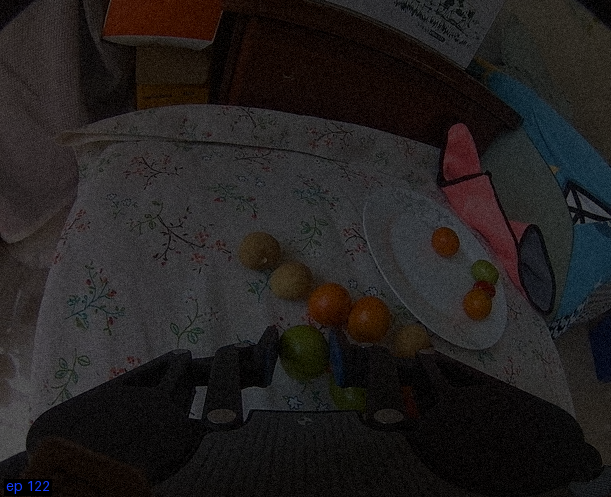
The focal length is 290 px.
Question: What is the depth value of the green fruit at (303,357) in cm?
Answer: It's 13.9 cm away.

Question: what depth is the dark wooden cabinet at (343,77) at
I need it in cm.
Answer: Close to 29.1 cm.

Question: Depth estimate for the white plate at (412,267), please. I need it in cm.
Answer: It's about 26.3 cm away.

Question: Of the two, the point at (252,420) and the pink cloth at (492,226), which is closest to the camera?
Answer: It looks like the point at (252,420) is nearer.

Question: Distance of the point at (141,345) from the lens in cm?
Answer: Looks like 15.1 cm.

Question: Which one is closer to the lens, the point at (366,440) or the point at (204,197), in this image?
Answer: The point at (366,440) is in front.

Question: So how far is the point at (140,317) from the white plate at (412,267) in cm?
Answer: Straight line: 23.6 cm.

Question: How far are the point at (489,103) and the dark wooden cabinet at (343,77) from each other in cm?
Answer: Around 23.4 cm, point to point.

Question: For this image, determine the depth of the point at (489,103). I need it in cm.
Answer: Roughly 31.5 cm from the viewpoint.

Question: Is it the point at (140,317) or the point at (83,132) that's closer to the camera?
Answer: The point at (140,317).

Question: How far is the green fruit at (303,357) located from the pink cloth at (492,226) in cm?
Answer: Around 37.4 cm, point to point.

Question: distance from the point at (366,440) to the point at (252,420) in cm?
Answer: ~2.6 cm

